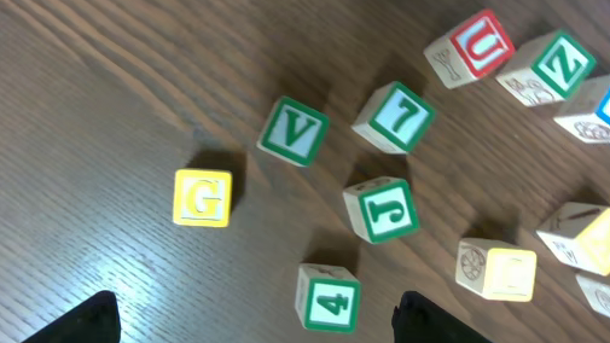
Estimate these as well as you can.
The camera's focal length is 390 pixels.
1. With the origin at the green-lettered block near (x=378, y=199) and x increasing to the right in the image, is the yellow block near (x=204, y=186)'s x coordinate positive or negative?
negative
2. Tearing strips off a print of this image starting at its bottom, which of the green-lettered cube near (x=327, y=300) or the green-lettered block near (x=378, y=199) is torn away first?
the green-lettered cube
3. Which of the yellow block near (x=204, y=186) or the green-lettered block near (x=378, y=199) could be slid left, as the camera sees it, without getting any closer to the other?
the yellow block
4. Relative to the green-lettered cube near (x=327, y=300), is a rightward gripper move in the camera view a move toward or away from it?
toward
